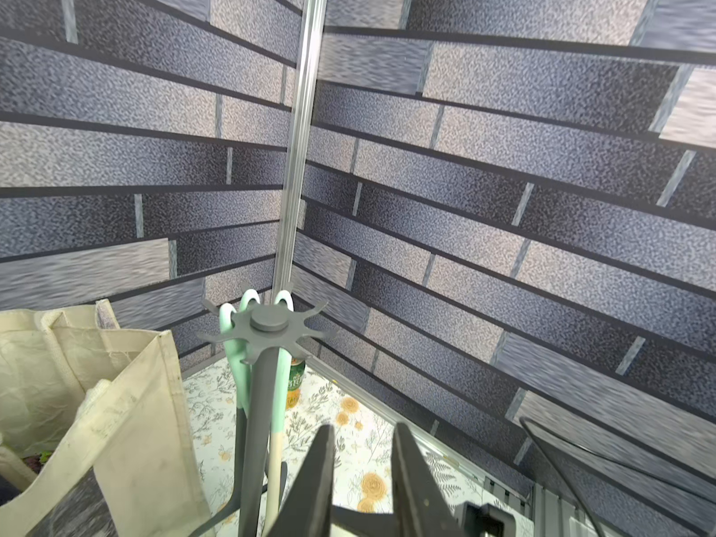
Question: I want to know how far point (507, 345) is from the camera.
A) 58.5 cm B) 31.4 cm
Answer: A)

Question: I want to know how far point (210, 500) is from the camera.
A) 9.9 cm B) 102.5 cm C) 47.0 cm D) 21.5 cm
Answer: C)

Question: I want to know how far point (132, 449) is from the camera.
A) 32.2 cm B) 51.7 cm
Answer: A)

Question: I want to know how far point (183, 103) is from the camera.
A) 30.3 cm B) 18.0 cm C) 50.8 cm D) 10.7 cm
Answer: C)

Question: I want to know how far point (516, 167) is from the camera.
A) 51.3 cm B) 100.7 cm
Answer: A)

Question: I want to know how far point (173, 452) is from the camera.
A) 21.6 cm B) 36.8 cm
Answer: B)

